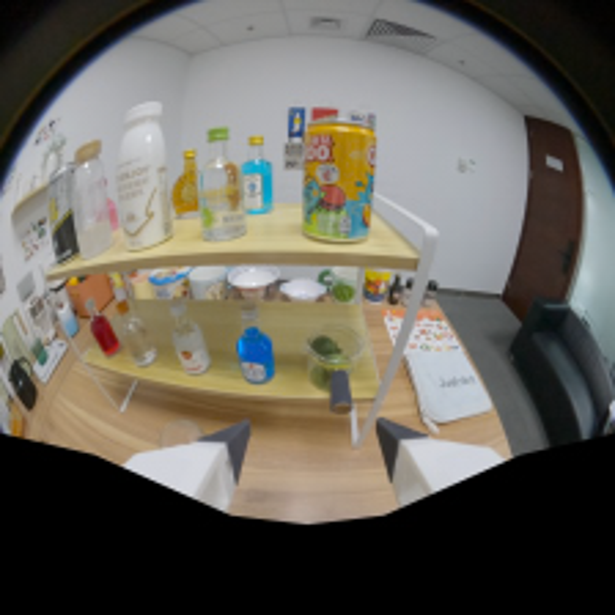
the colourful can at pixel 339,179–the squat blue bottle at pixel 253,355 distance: 18.6 cm
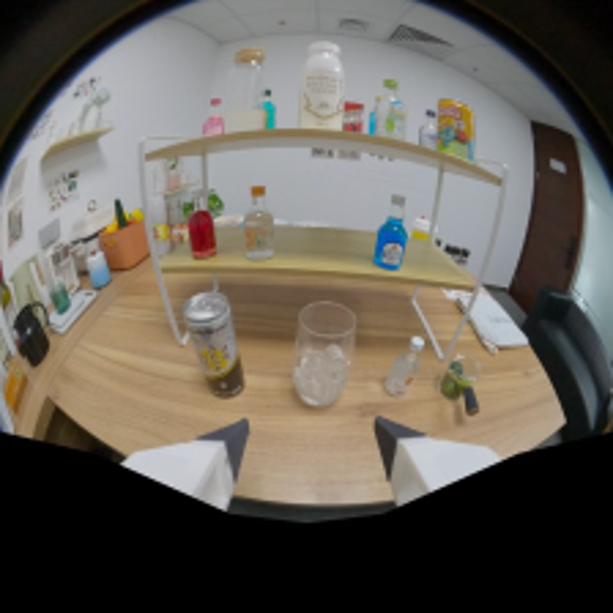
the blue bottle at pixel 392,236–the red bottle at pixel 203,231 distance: 24.8 cm
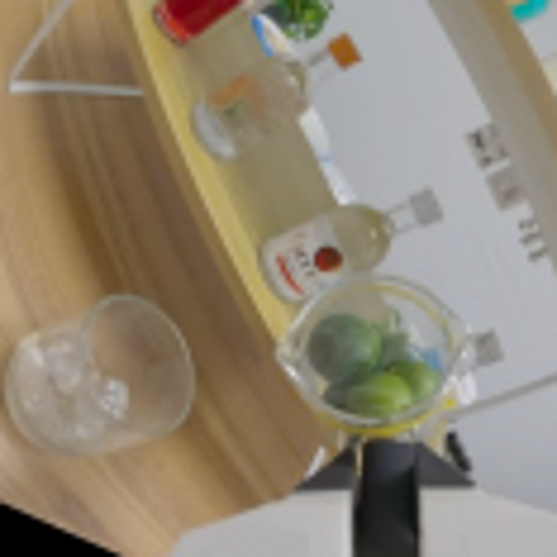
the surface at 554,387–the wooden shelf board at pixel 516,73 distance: 233.0 cm
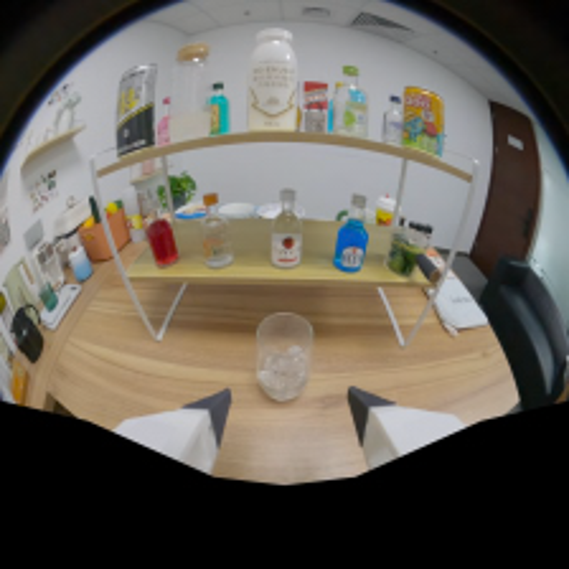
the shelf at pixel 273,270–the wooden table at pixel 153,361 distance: 27.8 cm
